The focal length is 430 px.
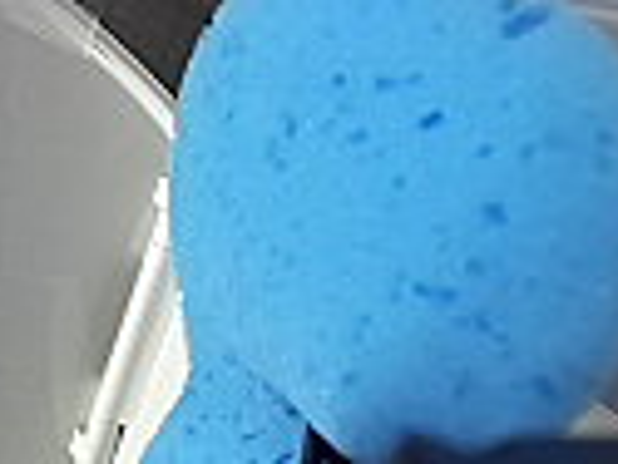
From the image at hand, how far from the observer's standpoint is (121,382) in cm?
28.6

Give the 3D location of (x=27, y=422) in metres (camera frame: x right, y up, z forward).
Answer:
(-0.190, -0.128, 0.276)

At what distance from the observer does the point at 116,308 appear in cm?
29.0

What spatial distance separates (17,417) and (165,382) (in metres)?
0.102

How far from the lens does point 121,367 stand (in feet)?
0.934

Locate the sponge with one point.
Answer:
(422, 214)

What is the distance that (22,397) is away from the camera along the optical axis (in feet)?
0.886

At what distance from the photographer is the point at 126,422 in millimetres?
289

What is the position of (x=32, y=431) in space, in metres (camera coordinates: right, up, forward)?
(-0.189, -0.137, 0.280)

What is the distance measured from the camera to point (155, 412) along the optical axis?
27.9 centimetres

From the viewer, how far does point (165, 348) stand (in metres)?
0.281

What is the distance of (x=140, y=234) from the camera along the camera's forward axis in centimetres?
28.7
